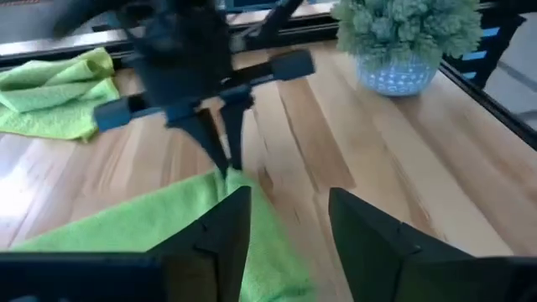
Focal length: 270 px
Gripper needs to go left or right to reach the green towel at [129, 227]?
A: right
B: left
B
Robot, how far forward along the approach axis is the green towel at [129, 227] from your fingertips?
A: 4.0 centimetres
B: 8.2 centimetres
B
